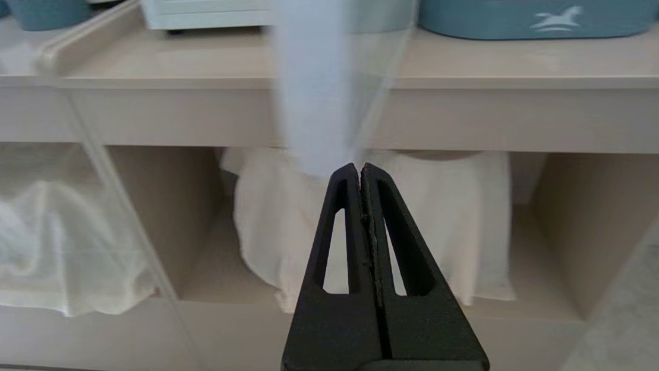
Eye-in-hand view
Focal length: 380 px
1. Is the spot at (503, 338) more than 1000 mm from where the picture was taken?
No
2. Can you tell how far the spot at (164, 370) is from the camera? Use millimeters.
1030 mm
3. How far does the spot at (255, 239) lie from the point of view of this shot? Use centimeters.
77.6 cm
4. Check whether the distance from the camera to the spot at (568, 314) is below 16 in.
No
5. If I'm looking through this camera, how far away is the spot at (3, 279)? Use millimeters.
848 mm
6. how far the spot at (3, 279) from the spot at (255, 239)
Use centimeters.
59.4 cm
